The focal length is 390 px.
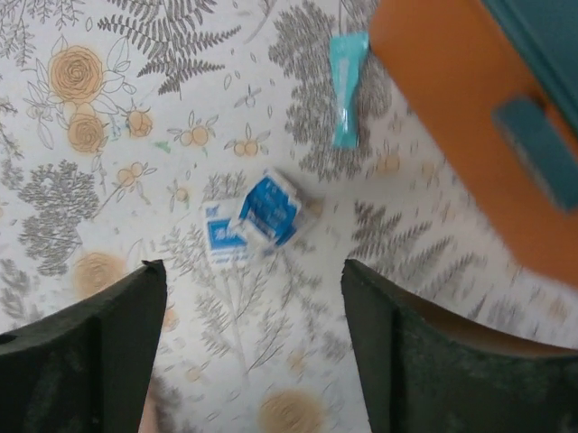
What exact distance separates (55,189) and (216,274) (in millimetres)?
132

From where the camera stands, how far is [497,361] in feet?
0.186

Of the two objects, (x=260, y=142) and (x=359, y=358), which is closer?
(x=359, y=358)

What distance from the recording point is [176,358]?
10.96 inches

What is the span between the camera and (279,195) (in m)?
0.259

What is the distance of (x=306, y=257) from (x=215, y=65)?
147 millimetres

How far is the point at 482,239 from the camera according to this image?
27.6cm

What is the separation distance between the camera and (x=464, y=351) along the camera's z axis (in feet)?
0.218

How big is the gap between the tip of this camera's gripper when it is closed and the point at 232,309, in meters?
0.139

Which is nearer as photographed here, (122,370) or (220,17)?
(122,370)

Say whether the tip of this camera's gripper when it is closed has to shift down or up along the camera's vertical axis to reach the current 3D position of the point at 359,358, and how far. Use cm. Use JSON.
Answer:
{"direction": "down", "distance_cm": 2.6}

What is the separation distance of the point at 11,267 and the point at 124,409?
0.780 feet

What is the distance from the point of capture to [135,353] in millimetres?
109

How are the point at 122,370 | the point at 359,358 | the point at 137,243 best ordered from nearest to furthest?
the point at 122,370
the point at 359,358
the point at 137,243

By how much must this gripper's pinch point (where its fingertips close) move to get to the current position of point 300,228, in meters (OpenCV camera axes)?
(0.021, -0.012, 0.123)

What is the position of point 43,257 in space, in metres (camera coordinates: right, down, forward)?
(-0.181, 0.030, 0.272)

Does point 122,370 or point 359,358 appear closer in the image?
point 122,370

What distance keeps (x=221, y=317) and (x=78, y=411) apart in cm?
20.6

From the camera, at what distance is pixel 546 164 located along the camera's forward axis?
14.0cm

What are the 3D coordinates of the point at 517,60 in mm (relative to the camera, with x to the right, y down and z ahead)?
(82, -56, 147)

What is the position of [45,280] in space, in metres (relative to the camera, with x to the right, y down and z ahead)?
(-0.180, 0.048, 0.273)

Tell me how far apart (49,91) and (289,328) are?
241 millimetres

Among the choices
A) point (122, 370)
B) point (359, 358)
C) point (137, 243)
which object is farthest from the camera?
point (137, 243)

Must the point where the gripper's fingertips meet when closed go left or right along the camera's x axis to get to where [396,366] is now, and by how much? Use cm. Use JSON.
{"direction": "right", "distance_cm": 3.9}

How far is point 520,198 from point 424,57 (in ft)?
0.292

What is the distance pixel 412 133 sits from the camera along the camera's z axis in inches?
10.67

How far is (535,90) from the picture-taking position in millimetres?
148
